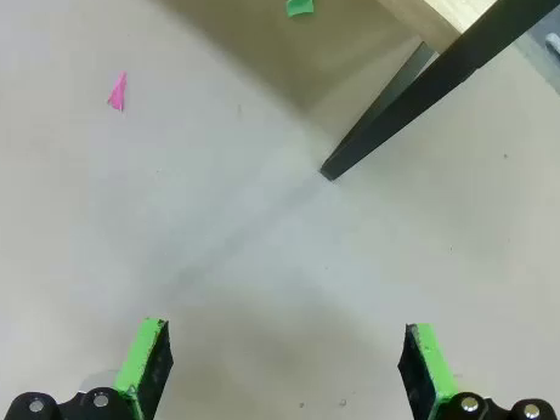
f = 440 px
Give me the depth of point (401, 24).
27.1 cm
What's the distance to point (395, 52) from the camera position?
26.8 cm
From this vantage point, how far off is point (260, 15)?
26.9 cm
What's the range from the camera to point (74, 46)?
26.1 cm
